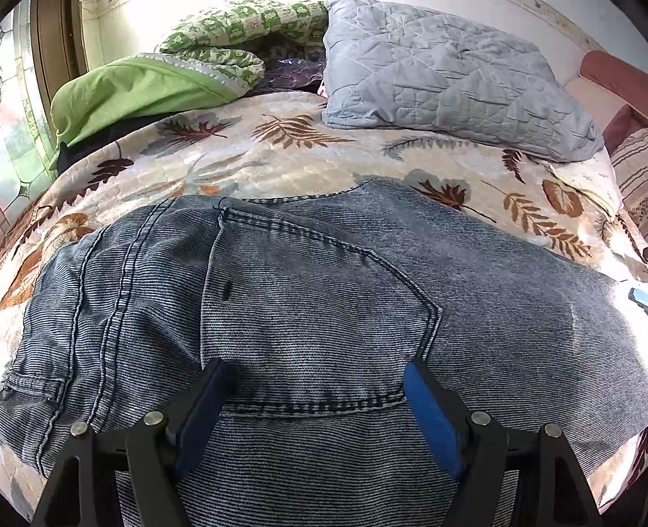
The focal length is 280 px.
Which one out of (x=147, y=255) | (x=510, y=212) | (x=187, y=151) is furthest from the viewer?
(x=187, y=151)

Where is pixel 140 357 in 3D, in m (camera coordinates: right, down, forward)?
(-0.076, 0.037, 0.091)

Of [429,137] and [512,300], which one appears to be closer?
[512,300]

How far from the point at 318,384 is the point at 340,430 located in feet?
0.070

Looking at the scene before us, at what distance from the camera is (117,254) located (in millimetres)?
121

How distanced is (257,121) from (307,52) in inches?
12.82

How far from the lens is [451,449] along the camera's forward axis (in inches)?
2.31

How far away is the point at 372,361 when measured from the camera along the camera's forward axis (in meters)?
0.121

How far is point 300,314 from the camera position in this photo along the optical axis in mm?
125

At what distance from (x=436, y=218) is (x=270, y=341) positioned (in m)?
0.156

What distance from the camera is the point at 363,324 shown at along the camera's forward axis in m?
0.134

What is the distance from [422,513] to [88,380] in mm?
154

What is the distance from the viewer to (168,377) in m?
0.091

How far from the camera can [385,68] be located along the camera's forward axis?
1.215ft

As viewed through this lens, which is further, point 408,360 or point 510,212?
point 510,212

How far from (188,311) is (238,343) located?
0.083ft

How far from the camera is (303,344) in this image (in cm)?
11.5

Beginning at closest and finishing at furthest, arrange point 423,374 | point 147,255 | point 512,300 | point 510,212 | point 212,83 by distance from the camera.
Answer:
1. point 423,374
2. point 147,255
3. point 512,300
4. point 510,212
5. point 212,83

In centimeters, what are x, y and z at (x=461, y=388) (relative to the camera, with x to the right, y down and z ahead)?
(7.0, 6.0, 11.6)

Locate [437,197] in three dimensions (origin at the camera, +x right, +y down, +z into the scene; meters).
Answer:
(0.123, -0.074, 0.277)

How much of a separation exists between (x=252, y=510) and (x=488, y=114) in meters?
0.572

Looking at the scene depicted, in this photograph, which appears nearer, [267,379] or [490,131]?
[267,379]

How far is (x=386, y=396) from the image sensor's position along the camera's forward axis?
0.111 metres
